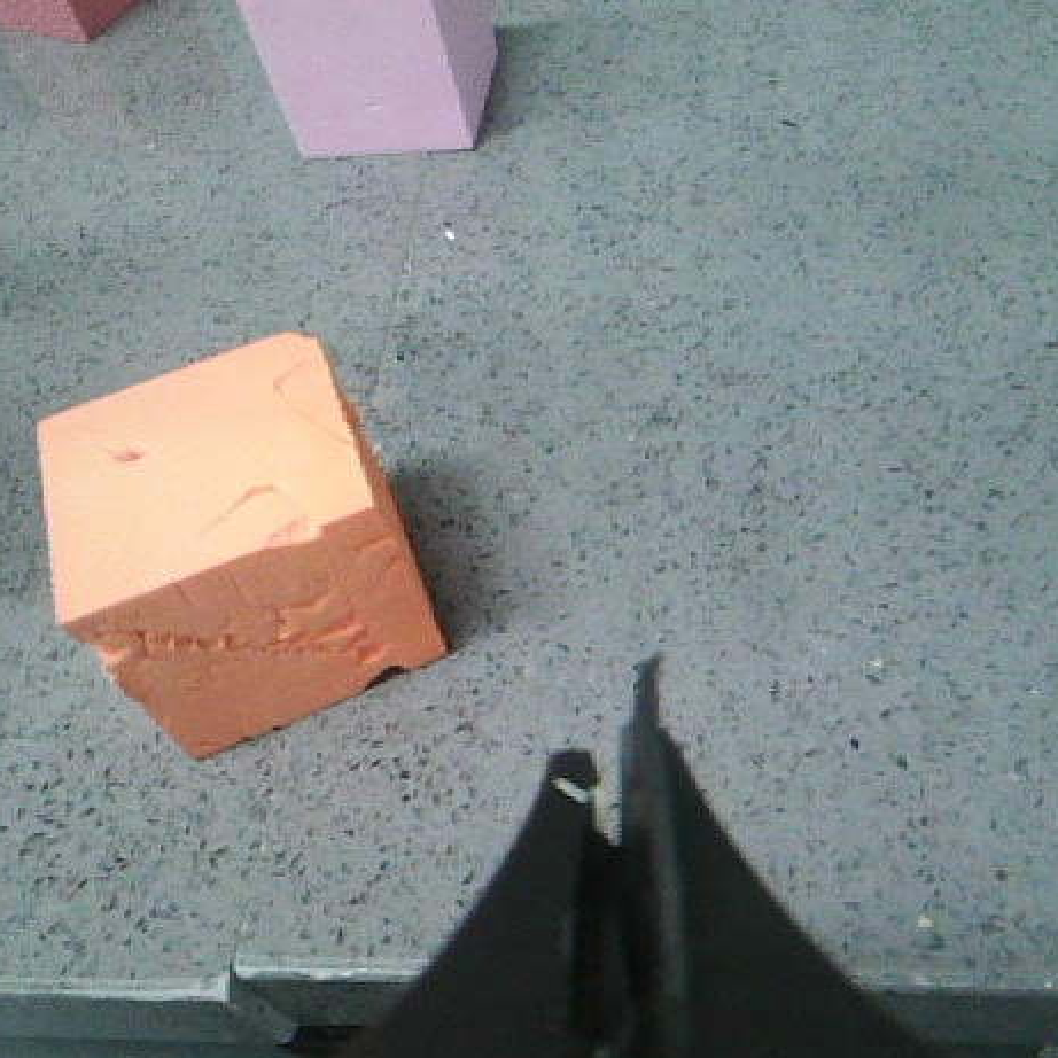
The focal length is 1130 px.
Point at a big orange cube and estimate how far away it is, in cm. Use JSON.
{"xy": [239, 574], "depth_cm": 22.3}
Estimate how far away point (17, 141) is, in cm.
43.7
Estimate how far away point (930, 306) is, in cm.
31.7
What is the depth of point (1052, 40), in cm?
38.5
